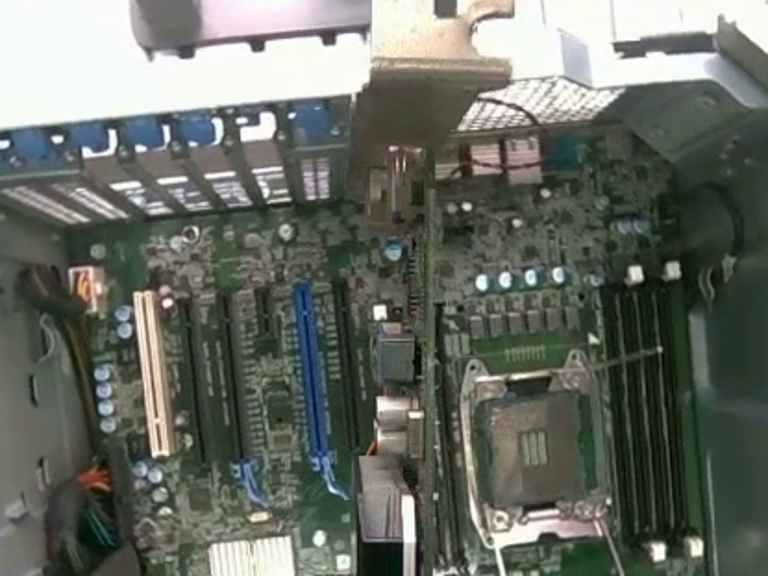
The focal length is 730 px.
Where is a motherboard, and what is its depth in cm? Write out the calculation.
Location: (267, 343)
Edges: (111, 463), (688, 398)
Span in pixels = sqrt((688 - 111)^2 + (463 - 398)^2) = 581 px
True span: about 31.1 cm
Distance = focal length * true span / span in pixels = 730 * 31.1 / 581 = 39.1 cm
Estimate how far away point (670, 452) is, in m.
0.397
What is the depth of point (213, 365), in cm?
38.8
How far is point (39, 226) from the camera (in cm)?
35.4
